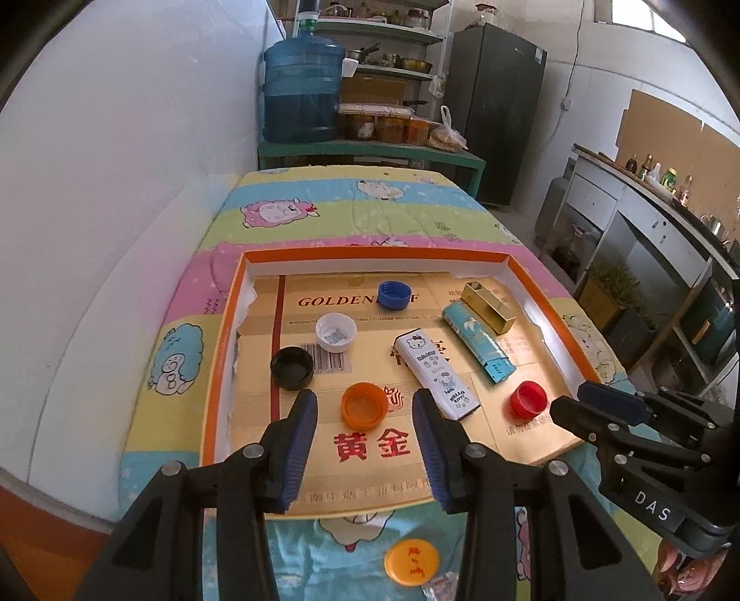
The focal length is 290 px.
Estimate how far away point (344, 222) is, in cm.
37.9
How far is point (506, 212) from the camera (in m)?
1.961
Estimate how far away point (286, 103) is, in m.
0.683
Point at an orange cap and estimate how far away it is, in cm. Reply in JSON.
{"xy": [363, 409], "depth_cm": 18.0}
